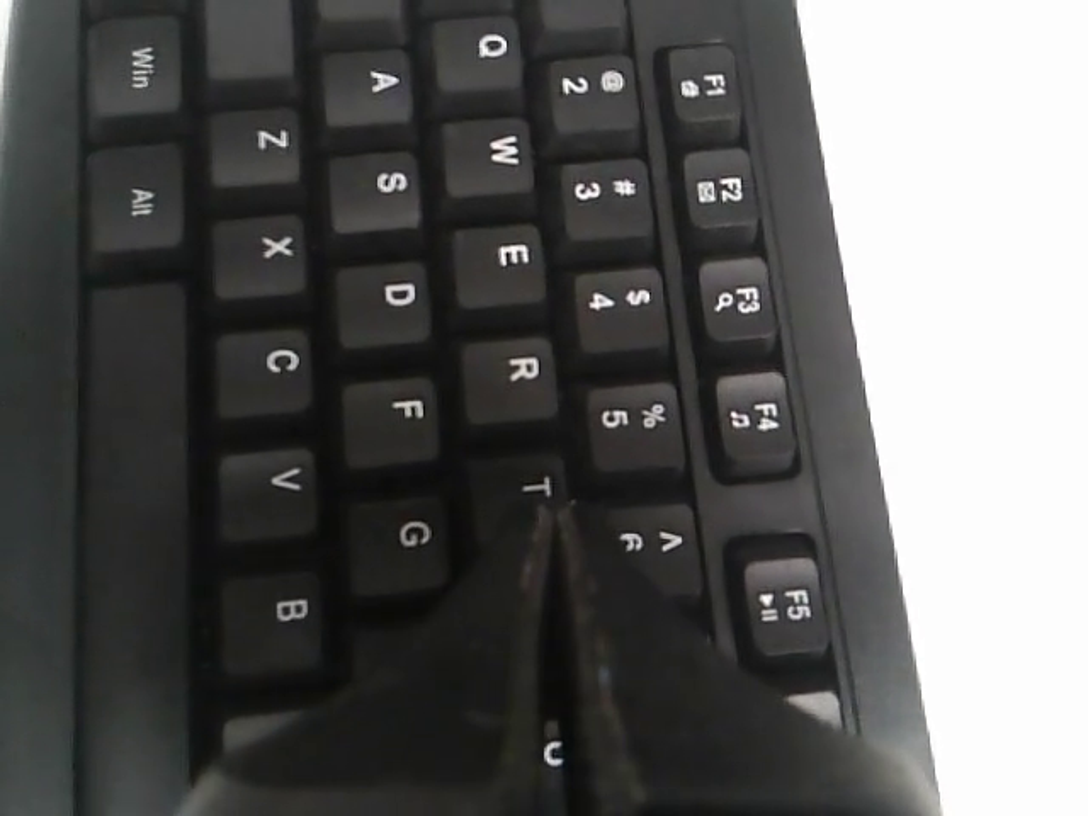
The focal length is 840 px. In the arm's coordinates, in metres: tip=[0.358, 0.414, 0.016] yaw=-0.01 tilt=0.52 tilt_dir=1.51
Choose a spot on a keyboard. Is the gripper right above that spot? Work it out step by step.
Keyboard: at (376, 276)
Where the gripper would land: (551, 605)
Gap right in the picture: about -0.029 m
Gap up in the picture: about 0.051 m
Picture right, in the arm's axes = (cos(yaw), sin(yaw)) = (cos(-0.01), sin(-0.01)) = (1.000, -0.010)
Picture up, in the arm's axes = (-sin(yaw), cos(yaw)) = (0.010, 1.000)
Move = gap right * picture right + gap up * picture up = -0.029 * (1.000, -0.010) + 0.051 * (0.010, 1.000) = (-0.028, 0.051) m
Goal = tip + move = (0.358, 0.414) + (-0.028, 0.051) = (0.330, 0.465) m
Distance to move = sqrt((-0.028)^2 + 0.051^2) = 0.058 m
Lined up (within 0.02 m)? 0.058 >= 0.02, so no
